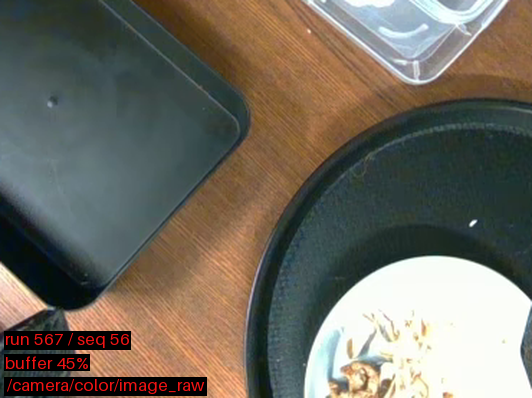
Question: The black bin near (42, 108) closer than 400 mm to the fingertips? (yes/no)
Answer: Yes.

